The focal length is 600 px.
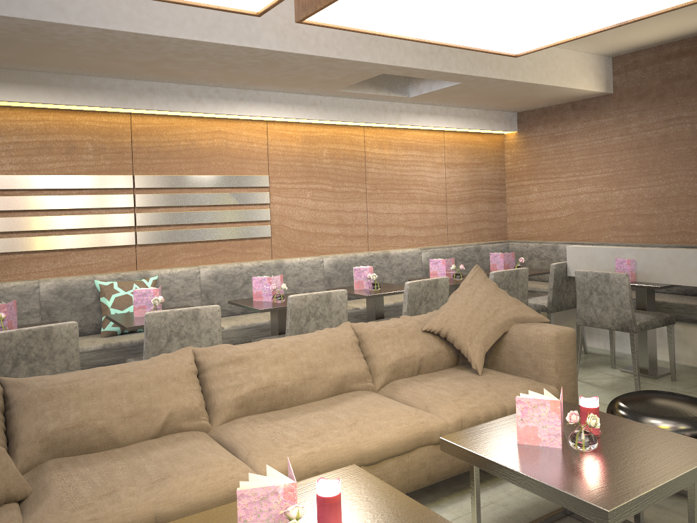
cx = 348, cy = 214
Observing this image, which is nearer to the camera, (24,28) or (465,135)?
(24,28)

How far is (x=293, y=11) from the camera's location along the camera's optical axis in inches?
142

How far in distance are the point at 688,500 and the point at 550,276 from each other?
2735 mm

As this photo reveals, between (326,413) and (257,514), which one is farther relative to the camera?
(326,413)

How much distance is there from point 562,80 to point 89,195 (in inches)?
149

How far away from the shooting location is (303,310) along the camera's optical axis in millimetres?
3393

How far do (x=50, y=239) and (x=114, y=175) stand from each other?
60 cm

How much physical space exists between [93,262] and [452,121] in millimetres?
3422

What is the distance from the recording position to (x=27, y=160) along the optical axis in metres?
3.96

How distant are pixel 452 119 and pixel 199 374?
400cm

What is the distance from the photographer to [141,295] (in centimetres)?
347

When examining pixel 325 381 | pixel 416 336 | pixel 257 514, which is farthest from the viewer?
pixel 416 336

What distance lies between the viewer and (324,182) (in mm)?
5203

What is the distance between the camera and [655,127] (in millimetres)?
5048

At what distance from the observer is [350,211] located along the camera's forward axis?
5.35m

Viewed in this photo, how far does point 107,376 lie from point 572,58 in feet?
14.4

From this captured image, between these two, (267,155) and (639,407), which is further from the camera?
(267,155)

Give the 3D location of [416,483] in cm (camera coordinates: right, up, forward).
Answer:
(26, -104, 232)

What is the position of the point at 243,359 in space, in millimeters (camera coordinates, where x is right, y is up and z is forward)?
(-437, -605, 2498)

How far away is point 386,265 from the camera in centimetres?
533

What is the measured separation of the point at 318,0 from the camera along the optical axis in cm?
200

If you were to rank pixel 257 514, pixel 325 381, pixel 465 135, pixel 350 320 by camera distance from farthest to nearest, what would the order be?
pixel 465 135, pixel 350 320, pixel 325 381, pixel 257 514

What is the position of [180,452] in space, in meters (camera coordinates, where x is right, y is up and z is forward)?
(-0.59, -0.84, 2.11)
